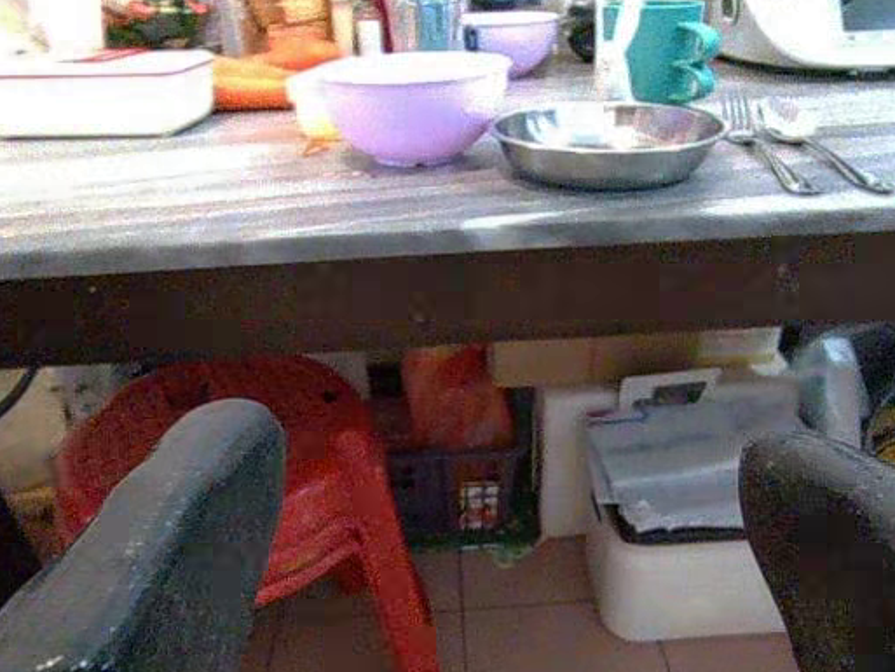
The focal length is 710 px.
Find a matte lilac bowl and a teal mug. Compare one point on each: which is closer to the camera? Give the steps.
Matte lilac bowl: pixel (416, 107), depth ≈ 45.8 cm
Teal mug: pixel (670, 49), depth ≈ 51.6 cm
Comparison: 45.8 < 51.6
Answer: matte lilac bowl
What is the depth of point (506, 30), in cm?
78.0
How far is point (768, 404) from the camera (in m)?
1.021
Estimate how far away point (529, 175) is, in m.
0.461
